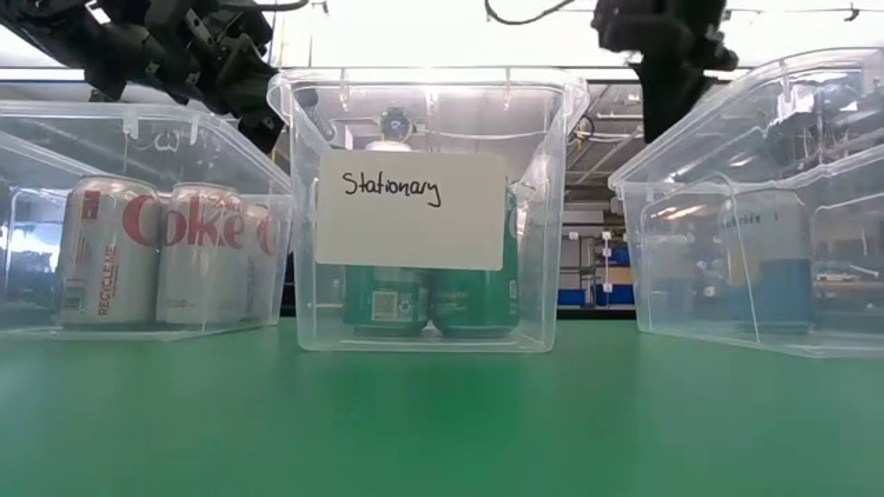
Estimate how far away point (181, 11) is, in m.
0.334
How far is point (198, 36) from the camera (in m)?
0.369
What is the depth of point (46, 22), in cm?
39.3
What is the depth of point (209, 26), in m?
0.407
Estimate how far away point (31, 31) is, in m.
0.390
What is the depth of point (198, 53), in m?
0.376
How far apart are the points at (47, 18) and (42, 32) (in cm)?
1.3
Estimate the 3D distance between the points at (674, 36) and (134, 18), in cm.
49.1
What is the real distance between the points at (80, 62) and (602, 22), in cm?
50.7
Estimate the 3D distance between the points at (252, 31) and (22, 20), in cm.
18.3
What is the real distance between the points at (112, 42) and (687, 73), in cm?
51.4
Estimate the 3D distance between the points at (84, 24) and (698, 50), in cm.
55.6
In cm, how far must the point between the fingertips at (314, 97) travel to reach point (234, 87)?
6.7
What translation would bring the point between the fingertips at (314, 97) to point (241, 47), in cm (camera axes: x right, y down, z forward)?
-5.8, -3.7, -2.0
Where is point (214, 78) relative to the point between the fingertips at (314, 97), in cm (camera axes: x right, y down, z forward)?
-8.5, -1.3, -1.2
